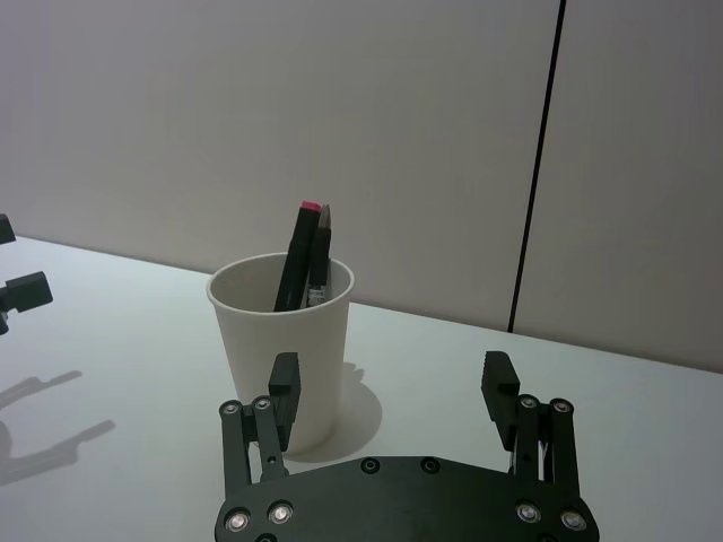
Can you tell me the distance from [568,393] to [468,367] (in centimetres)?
8.0

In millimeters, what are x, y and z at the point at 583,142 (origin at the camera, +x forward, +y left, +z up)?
(351, -175, 102)

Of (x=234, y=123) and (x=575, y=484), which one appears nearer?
(x=575, y=484)

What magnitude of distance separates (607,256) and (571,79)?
149 millimetres

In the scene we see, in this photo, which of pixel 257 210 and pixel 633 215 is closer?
pixel 633 215

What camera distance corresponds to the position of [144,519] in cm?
24.3

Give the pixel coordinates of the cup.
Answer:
(284,344)

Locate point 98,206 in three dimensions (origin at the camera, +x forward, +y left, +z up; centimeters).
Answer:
(57.7, 34.7, 8.5)

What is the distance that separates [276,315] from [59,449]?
0.618ft

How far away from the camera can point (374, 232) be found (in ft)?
1.473

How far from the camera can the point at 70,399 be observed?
33.4 centimetres

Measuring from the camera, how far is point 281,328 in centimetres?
23.5

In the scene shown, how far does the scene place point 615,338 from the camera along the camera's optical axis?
0.401 metres

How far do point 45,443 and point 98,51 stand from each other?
41.2 cm

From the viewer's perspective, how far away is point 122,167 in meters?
0.537

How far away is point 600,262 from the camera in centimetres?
38.1

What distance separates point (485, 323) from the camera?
44.4 centimetres

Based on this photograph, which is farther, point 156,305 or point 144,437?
point 156,305
